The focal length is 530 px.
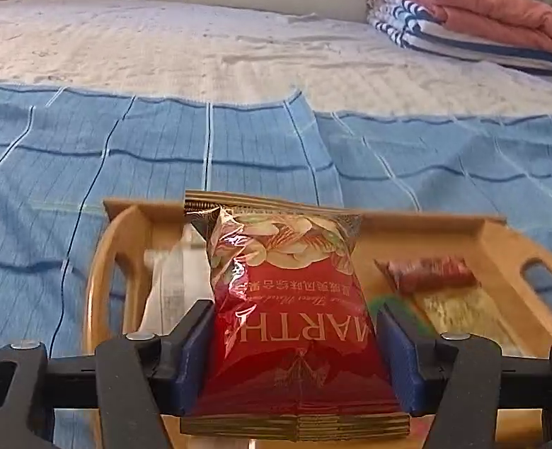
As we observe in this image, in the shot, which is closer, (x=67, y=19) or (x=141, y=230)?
(x=141, y=230)

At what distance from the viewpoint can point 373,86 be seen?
92.3 cm

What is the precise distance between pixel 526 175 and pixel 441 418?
0.651 m

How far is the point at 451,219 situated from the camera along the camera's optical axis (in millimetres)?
476

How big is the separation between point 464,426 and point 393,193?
0.480 m

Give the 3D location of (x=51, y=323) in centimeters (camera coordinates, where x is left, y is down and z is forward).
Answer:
(14.3, 6.4, 31.2)

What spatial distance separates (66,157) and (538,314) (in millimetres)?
463

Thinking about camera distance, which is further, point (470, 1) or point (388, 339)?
point (470, 1)

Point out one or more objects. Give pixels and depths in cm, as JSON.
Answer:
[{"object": "wooden tray", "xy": [514, 286], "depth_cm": 41.2}, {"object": "red snack bag", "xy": [294, 326], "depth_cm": 12.7}]

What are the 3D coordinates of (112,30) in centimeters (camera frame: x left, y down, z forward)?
(36.2, -41.6, 106.0)

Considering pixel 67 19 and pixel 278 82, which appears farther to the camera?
pixel 67 19

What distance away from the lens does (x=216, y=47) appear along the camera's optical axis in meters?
1.028

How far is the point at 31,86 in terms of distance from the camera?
2.244 feet

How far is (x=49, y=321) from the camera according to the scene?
0.312m

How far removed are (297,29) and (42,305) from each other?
1.142 metres

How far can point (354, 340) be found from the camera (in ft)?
0.415

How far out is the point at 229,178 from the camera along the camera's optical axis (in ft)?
1.696

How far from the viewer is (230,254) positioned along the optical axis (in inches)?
5.99
